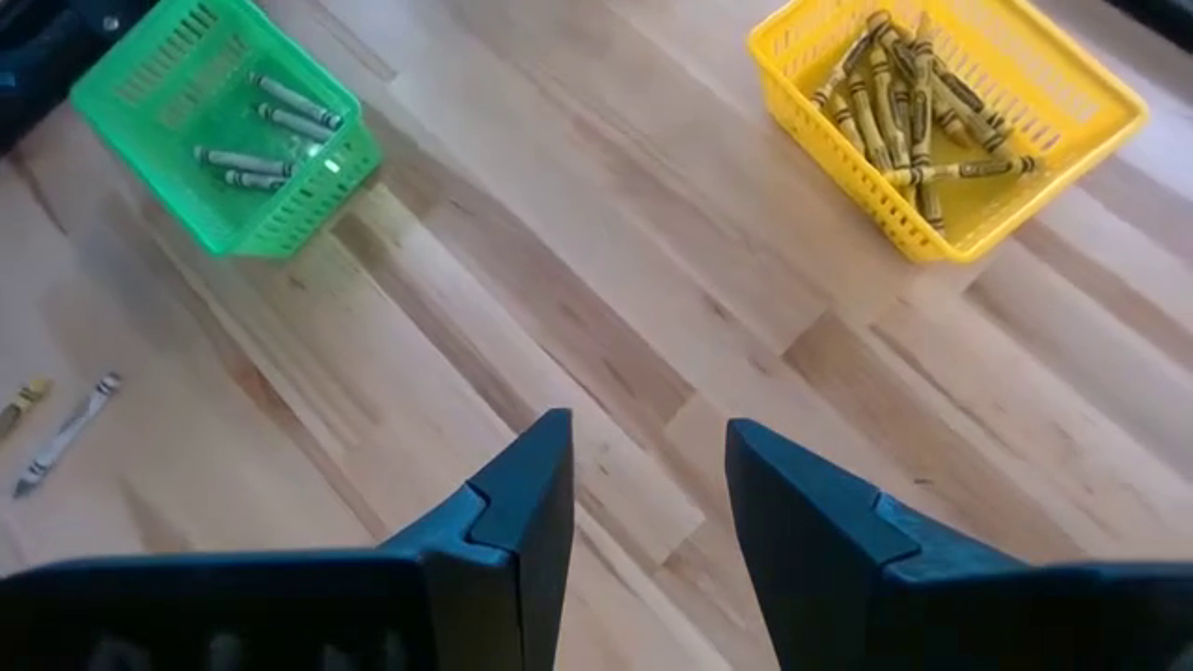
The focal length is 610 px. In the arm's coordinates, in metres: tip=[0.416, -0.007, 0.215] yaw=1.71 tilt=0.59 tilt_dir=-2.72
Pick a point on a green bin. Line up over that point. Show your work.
Green bin: pixel (168, 95)
Where the gripper would land: (703, 453)
Gap right in the image: about -0.330 m
Gap up in the image: about 0.220 m
Image right, in the arm's axes = (cos(yaw), sin(yaw)) = (cos(1.71), sin(1.71)) = (-0.139, 0.990)
Image up, in the arm's axes = (-sin(yaw), cos(yaw)) = (-0.990, -0.139)
Move = gap right * image right + gap up * image up = -0.330 * (-0.139, 0.990) + 0.220 * (-0.990, -0.139) = (-0.172, -0.357) m
New position = tip + move = (0.416, -0.007) + (-0.172, -0.357) = (0.244, -0.364) m
Distance to move = sqrt((-0.172)^2 + (-0.357)^2) = 0.396 m
Lined up already (within 0.02 m)? 0.396 >= 0.02, so no
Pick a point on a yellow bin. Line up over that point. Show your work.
Yellow bin: pixel (1067, 103)
Where the gripper would land: (703, 453)
Gap right in the image: about 0.182 m
Gap up in the image: about 0.169 m
Image right, in the arm's axes = (cos(yaw), sin(yaw)) = (cos(1.71), sin(1.71)) = (-0.139, 0.990)
Image up, in the arm's axes = (-sin(yaw), cos(yaw)) = (-0.990, -0.139)
Move = gap right * image right + gap up * image up = 0.182 * (-0.139, 0.990) + 0.169 * (-0.990, -0.139) = (-0.193, 0.157) m
New position = tip + move = (0.416, -0.007) + (-0.193, 0.157) = (0.223, 0.150) m
Distance to move = sqrt((-0.193)^2 + 0.157^2) = 0.249 m
Lined up already (within 0.02 m)? 0.249 >= 0.02, so no
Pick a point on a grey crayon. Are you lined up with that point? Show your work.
Grey crayon: pixel (105, 390)
Where the gripper would land: (703, 453)
Gap right in the image: about -0.369 m
Gap up in the image: about 0.035 m
Image right, in the arm's axes = (cos(yaw), sin(yaw)) = (cos(1.71), sin(1.71)) = (-0.139, 0.990)
Image up, in the arm's axes = (-sin(yaw), cos(yaw)) = (-0.990, -0.139)
Move = gap right * image right + gap up * image up = -0.369 * (-0.139, 0.990) + 0.035 * (-0.990, -0.139) = (0.017, -0.370) m
New position = tip + move = (0.416, -0.007) + (0.017, -0.370) = (0.433, -0.377) m
Distance to move = sqrt(0.017^2 + (-0.370)^2) = 0.370 m
Lined up (within 0.02 m)? 0.370 >= 0.02, so no
